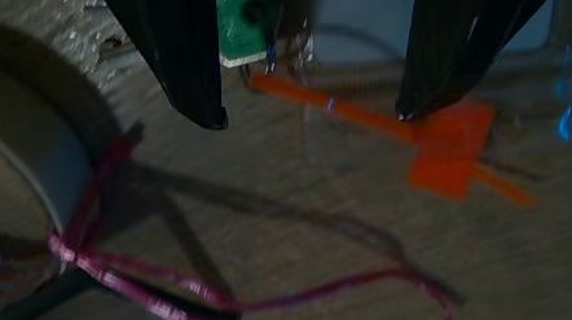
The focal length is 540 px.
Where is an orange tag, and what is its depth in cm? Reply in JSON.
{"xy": [453, 134], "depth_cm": 14.8}
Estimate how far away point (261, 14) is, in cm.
13.0
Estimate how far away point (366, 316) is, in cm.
19.7
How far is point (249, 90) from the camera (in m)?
0.15
